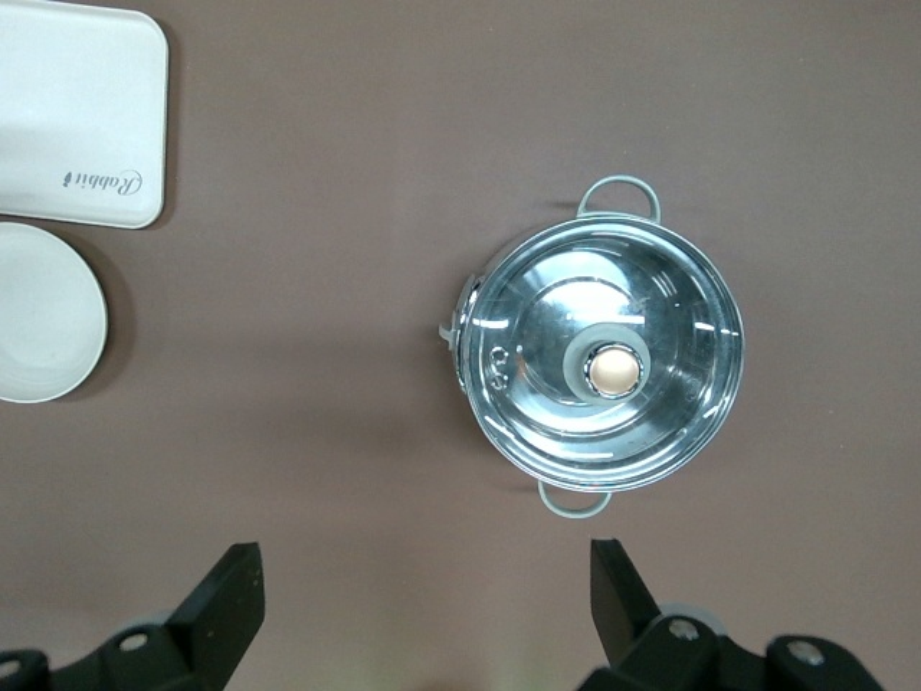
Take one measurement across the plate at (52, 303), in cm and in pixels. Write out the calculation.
Physical span ≈ 18.0 cm
Edge pixels: (53, 236), (53, 398)
Span in the image = 398 - 236 = 162 px
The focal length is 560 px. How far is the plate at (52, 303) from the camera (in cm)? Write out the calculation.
Distance = focal length · physical span / span in the image = 560 · 18.0 / 162 = 62.2 cm
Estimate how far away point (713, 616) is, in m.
0.649
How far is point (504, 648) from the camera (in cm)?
66.5
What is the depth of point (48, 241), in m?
0.607
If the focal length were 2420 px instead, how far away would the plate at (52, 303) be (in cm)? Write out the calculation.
Distance = focal length · physical span / span in the image = 2420 · 18.0 / 162 = 268.9 cm
